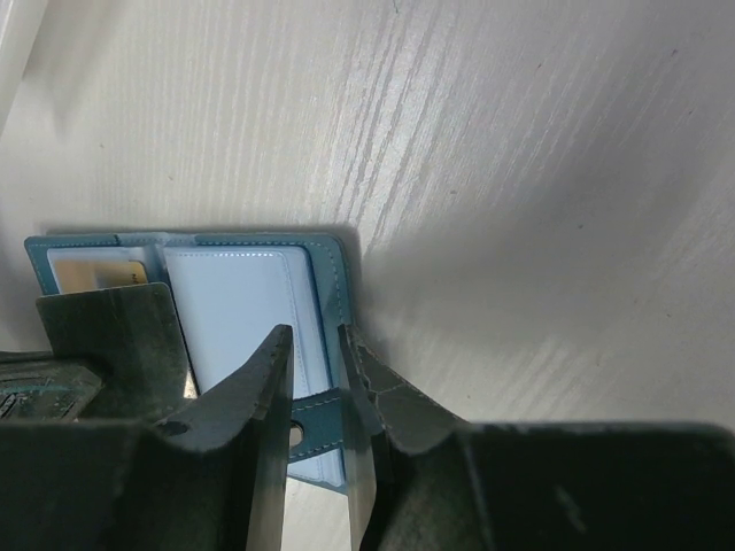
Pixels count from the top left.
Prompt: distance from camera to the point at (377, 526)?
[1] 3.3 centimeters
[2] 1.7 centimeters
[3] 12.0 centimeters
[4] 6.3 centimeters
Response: [4] 6.3 centimeters

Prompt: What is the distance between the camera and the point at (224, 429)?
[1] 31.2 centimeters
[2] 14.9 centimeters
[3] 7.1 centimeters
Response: [3] 7.1 centimeters

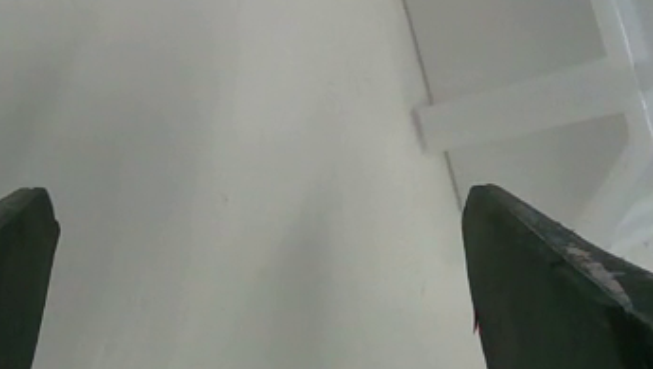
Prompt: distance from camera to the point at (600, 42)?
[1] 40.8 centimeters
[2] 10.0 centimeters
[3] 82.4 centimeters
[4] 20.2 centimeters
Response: [4] 20.2 centimeters

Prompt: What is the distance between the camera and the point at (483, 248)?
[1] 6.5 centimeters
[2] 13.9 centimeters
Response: [2] 13.9 centimeters

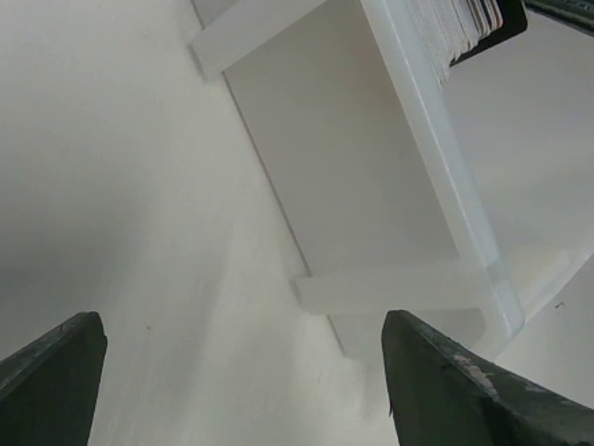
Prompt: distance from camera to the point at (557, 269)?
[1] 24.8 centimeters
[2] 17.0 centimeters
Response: [1] 24.8 centimeters

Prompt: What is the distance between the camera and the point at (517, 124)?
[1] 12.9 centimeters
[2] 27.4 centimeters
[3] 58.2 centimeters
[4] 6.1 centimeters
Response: [2] 27.4 centimeters

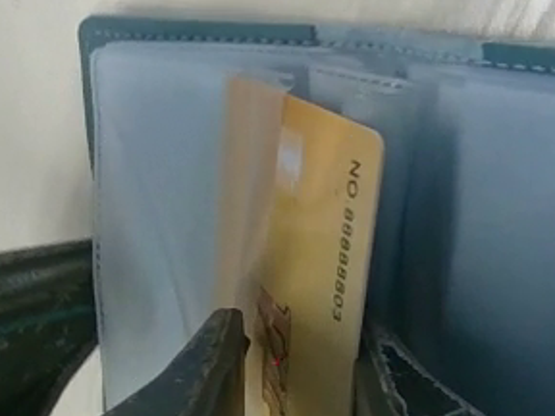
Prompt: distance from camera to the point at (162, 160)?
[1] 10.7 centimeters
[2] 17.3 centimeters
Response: [2] 17.3 centimeters

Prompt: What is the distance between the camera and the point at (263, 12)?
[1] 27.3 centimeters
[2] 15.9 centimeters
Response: [2] 15.9 centimeters

